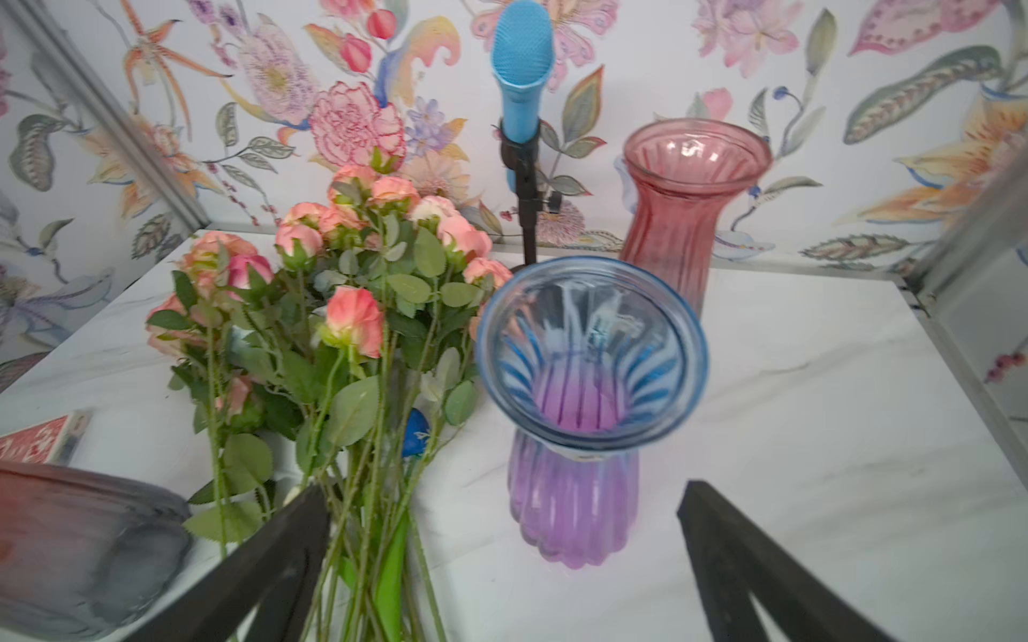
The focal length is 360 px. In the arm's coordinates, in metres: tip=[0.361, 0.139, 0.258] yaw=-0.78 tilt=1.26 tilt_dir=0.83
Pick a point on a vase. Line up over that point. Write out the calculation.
Vase: at (590, 349)
Where the gripper would land: (540, 631)
Error right in the image ≈ 0.042 m
Error up in the image ≈ 0.096 m
Image right, in the arm's axes = (cos(yaw), sin(yaw)) = (cos(-0.78), sin(-0.78)) = (0.711, -0.703)
Image up, in the arm's axes = (-sin(yaw), cos(yaw)) = (0.703, 0.711)
Move = error right * image right + error up * image up = 0.042 * (0.711, -0.703) + 0.096 * (0.703, 0.711) = (0.097, 0.039) m
Target = tip + move = (0.361, 0.139) + (0.097, 0.039) = (0.458, 0.178) m
Length of the move = sqrt(0.097^2 + 0.039^2) = 0.105 m
Lined up before moving (within 0.02 m)? 0.105 >= 0.02, so no
